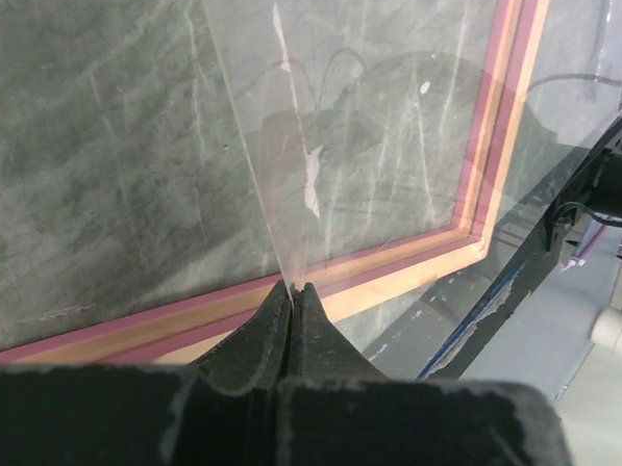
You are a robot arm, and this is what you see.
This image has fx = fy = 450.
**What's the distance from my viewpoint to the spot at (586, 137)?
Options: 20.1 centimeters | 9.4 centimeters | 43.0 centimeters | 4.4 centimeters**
43.0 centimeters

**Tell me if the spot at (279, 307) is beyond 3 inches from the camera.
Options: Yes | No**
Yes

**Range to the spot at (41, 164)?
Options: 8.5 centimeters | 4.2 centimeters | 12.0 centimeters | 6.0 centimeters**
12.0 centimeters

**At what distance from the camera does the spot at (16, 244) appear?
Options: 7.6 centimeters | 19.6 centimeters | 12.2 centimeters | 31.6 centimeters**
12.2 centimeters

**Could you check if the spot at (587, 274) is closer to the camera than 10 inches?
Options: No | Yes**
No

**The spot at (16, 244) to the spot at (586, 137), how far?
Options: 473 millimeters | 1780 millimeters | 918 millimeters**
473 millimeters

